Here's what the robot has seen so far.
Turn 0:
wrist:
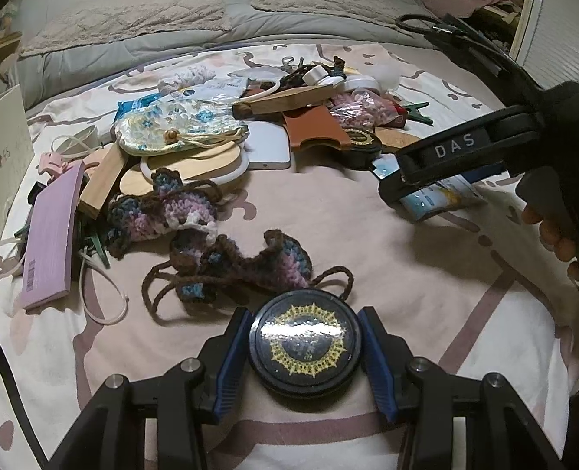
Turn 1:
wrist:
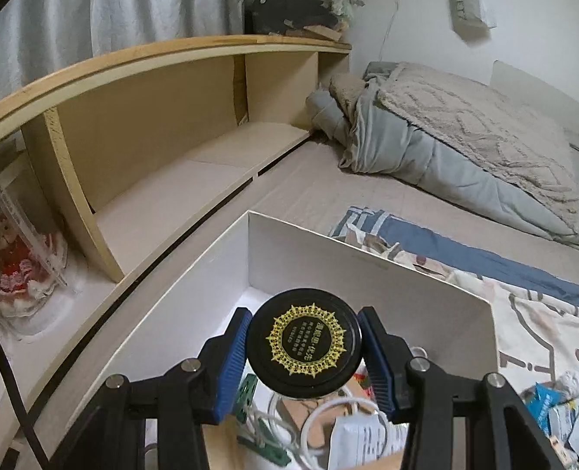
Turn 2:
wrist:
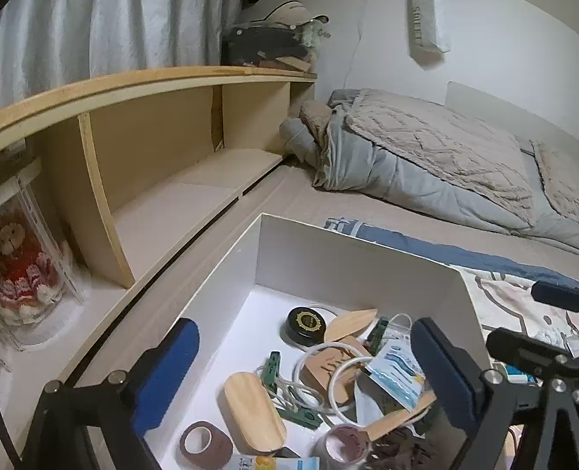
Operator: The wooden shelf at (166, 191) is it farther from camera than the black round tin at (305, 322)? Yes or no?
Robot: yes
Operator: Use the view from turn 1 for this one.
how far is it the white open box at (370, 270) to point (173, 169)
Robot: About 53 cm.
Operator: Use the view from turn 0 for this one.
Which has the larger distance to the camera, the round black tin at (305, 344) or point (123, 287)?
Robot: Point (123, 287).
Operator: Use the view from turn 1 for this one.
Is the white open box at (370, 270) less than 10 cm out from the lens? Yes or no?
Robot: no
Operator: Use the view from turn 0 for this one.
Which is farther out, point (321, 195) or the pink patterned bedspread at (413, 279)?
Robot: Point (321, 195) is further.
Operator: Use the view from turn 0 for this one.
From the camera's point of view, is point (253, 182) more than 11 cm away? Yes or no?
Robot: yes
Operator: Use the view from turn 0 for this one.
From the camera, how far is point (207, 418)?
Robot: Roughly 6 cm from the viewpoint.
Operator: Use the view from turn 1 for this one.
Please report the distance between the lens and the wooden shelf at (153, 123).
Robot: Estimated at 54 cm.
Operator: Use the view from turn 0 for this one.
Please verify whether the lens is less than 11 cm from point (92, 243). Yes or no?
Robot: no
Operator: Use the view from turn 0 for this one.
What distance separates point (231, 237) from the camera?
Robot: About 15 cm.
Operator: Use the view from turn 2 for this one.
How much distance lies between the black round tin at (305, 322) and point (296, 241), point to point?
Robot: roughly 10 cm
